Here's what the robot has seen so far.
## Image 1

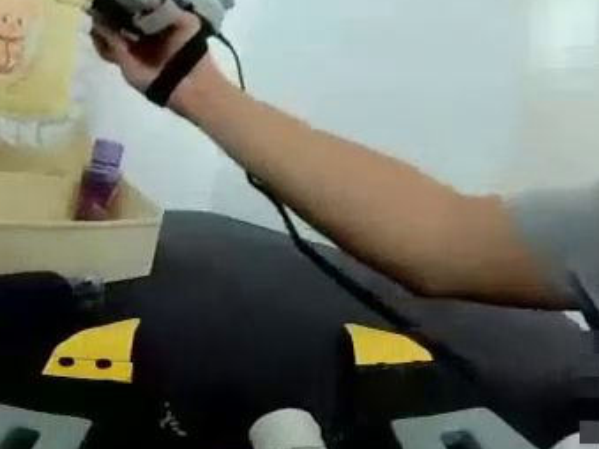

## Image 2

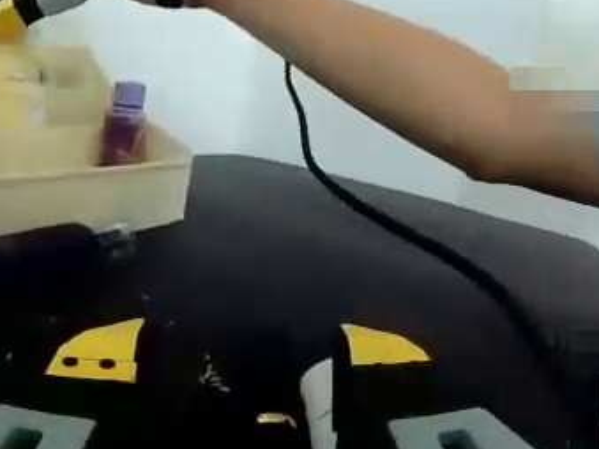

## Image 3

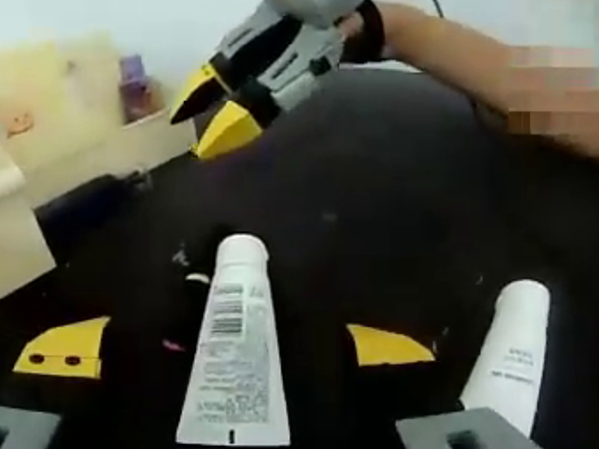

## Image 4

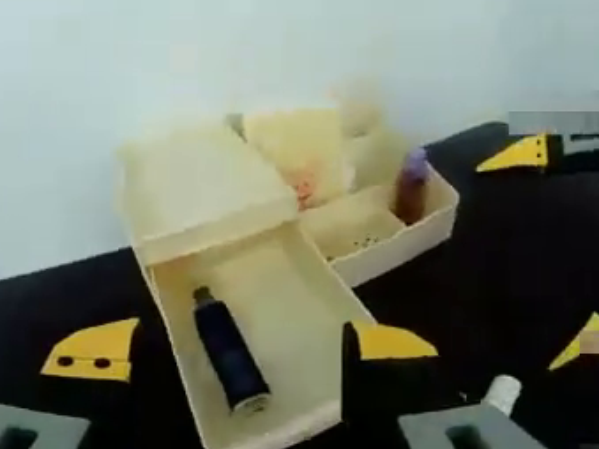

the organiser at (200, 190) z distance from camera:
0.317 m
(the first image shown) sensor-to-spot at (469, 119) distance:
0.564 m
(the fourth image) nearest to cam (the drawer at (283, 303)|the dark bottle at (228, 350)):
the dark bottle
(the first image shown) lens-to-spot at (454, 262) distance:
0.254 m
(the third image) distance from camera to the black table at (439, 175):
0.294 m
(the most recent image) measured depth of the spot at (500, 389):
0.258 m
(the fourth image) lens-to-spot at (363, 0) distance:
0.450 m
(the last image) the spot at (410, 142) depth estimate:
0.637 m
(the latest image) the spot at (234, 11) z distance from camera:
0.385 m
